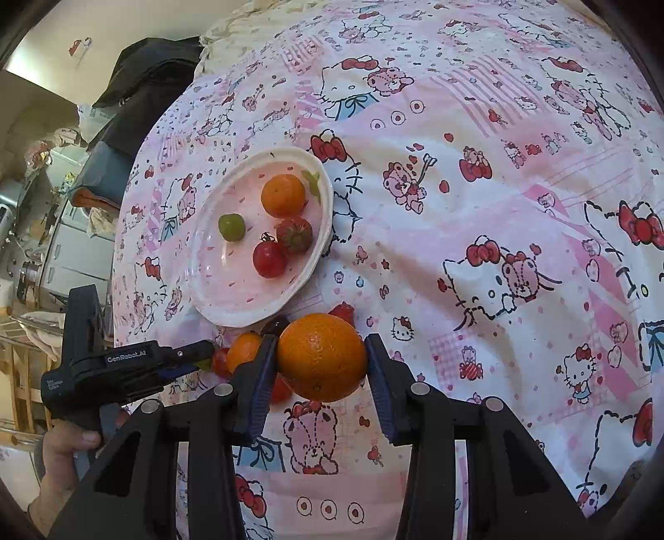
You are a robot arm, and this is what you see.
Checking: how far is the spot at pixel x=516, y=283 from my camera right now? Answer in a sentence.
Measured from the camera, the spot at pixel x=516, y=283 is 0.118 m away.
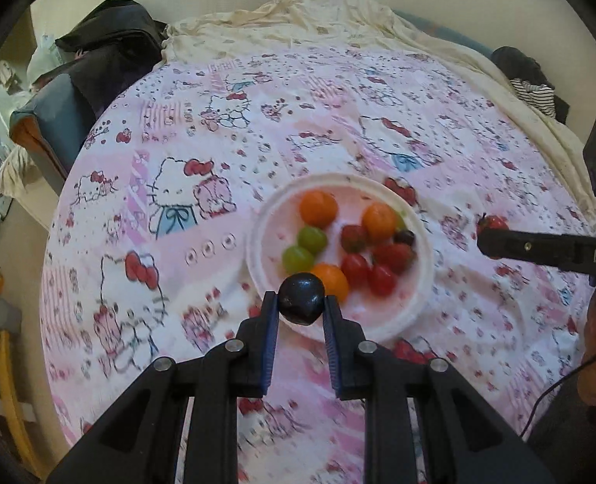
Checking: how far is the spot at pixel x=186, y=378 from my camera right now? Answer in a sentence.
Measured from the camera, the spot at pixel x=186, y=378 is 0.065 m away.
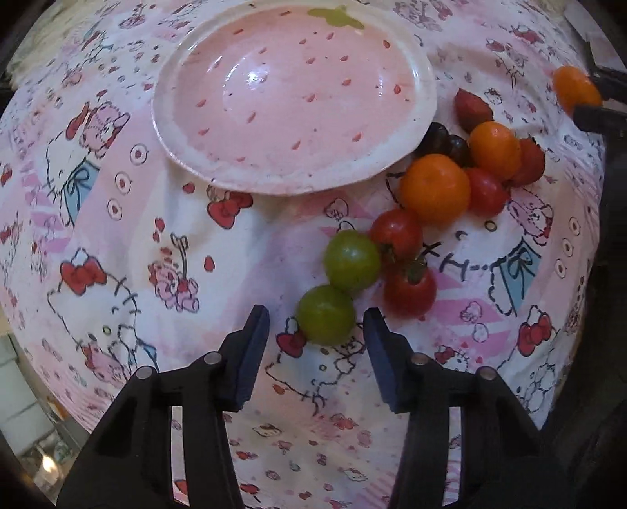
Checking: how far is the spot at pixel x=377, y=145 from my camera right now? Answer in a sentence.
Measured from the camera, the spot at pixel x=377, y=145 is 0.129 m away.
